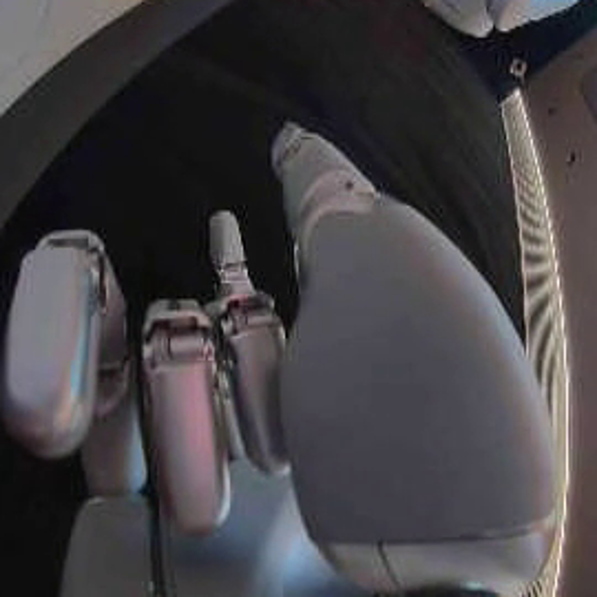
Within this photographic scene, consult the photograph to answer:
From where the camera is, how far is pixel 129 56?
23.9 cm

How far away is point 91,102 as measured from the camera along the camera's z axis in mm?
228

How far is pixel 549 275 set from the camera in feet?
3.755

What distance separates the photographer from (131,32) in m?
0.216

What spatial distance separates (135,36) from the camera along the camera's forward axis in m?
0.227
